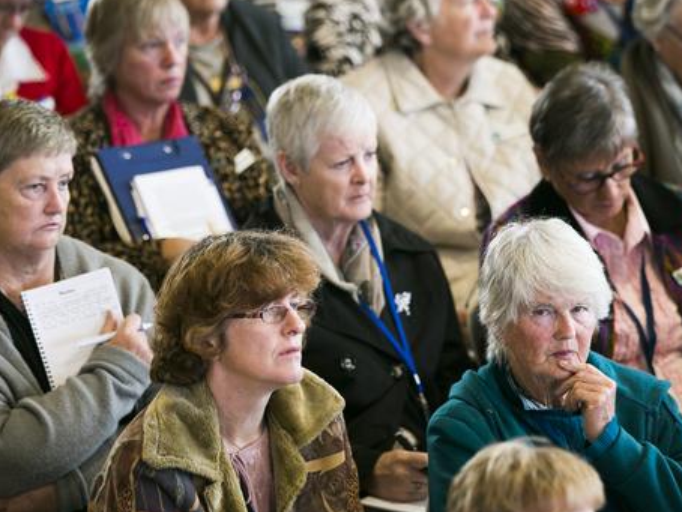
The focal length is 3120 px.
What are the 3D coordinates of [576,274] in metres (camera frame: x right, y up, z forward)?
(0.41, -0.03, 5.41)

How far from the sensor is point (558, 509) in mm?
4413

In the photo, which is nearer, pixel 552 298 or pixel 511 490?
pixel 511 490

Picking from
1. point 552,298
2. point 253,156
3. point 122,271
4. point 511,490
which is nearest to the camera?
point 511,490

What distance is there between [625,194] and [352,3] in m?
3.09

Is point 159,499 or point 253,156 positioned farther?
point 253,156

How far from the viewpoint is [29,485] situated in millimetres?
6027

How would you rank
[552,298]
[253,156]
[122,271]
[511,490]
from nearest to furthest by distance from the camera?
1. [511,490]
2. [552,298]
3. [122,271]
4. [253,156]

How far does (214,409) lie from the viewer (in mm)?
5322

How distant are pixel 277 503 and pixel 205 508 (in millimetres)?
292

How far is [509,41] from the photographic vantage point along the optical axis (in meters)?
10.7

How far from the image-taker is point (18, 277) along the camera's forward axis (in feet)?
20.9

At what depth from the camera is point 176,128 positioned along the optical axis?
27.3 ft

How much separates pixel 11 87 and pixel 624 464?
407 centimetres

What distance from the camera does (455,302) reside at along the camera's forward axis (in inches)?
324

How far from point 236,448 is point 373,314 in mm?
1550

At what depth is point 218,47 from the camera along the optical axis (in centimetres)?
953

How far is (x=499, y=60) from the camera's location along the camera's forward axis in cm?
953

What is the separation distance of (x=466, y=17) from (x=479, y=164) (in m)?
0.42

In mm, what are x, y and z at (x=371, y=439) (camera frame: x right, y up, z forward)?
(66, -392, 6678)

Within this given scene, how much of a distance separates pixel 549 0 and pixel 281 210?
3.56 m

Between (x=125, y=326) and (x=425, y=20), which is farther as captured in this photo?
(x=425, y=20)

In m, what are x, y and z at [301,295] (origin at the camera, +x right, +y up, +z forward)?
(-0.07, -0.07, 5.37)
